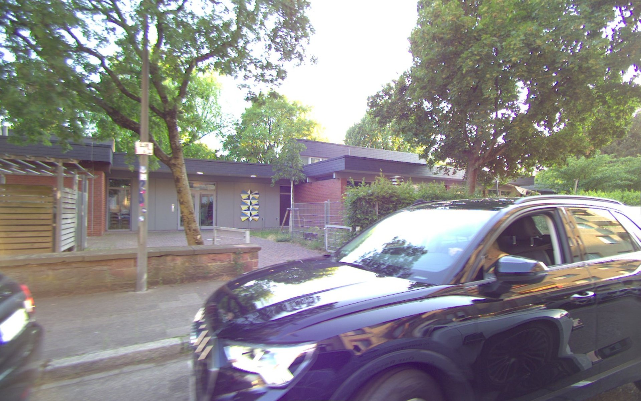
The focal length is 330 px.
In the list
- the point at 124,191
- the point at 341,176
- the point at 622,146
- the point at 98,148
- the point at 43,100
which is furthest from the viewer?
the point at 622,146

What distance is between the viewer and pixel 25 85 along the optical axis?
441 cm

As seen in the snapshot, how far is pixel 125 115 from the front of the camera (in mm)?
7414

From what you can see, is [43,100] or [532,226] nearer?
[532,226]

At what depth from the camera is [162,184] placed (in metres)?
17.8

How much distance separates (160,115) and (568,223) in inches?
303

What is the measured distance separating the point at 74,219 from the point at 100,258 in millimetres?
4875

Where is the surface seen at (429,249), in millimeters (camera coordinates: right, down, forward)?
(1151, 477, 3537)

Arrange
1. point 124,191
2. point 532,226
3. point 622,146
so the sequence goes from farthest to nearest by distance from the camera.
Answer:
point 622,146 → point 124,191 → point 532,226

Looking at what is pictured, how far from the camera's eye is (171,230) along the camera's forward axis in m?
15.9

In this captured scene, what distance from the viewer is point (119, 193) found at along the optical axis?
1884 centimetres

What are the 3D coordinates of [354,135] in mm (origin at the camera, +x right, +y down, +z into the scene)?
(6188, -12709, 64758)

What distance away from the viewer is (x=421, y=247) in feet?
11.6

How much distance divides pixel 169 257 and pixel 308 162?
13677 mm

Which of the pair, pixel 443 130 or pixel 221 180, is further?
pixel 221 180

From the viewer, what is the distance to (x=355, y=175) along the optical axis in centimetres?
1785

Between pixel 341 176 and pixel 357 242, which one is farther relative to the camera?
pixel 341 176

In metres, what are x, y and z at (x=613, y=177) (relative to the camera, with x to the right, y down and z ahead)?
(21.07, -1.77, 23.82)

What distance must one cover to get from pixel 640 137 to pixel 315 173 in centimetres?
4257

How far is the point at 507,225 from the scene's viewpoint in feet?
8.57

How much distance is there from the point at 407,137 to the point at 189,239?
10.1m

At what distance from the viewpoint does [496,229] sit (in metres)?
2.15

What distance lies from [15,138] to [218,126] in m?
35.6
